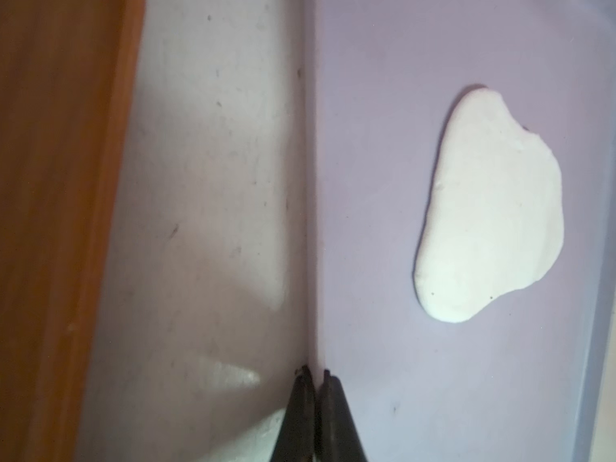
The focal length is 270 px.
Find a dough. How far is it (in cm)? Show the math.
Position in the image: (492, 241)
Endpoints: (476, 313), (516, 122)
Span in pixels = √((516 - 476)² + (313 - 122)²) = 195 px
Actual span ≈ 8.9 cm
Distance from the camera = focal length × actual span / span in pixels = 270 × 8.9 / 195 = 12.3 cm
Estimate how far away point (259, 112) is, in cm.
7.9
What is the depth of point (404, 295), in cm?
11.2
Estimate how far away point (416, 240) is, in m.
0.11
